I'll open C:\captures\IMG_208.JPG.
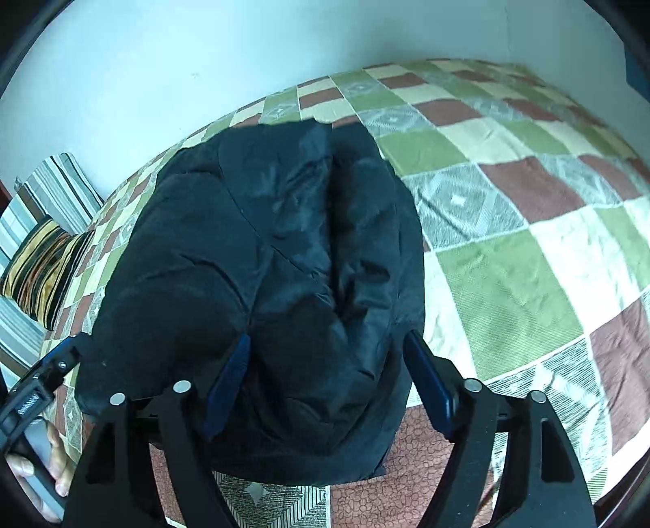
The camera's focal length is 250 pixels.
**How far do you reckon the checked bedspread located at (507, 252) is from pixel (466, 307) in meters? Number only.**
0.064

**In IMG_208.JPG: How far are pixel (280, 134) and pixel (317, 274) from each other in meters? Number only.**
0.131

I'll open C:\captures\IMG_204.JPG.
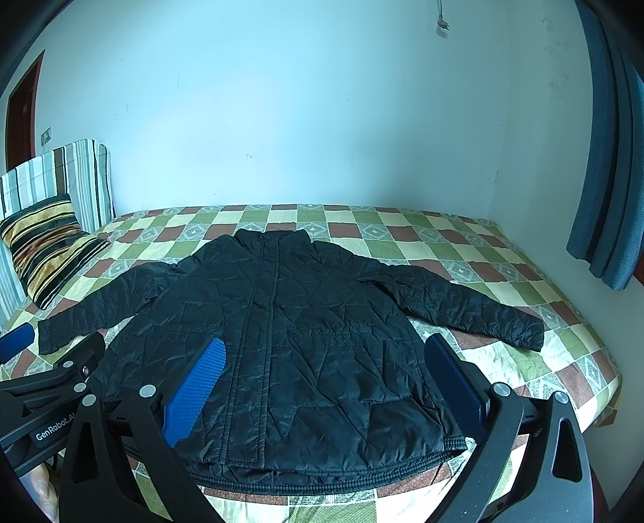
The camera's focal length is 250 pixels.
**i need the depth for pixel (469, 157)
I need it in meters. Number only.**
0.871

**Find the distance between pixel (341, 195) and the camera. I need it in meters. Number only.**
0.956

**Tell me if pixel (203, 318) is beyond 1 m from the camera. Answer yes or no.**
no

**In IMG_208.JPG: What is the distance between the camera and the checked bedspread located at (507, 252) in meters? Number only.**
0.164

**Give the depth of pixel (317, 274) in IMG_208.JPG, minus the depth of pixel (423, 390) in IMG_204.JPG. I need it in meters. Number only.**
-0.184

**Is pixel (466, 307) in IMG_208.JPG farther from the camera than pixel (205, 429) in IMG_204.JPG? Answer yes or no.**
no

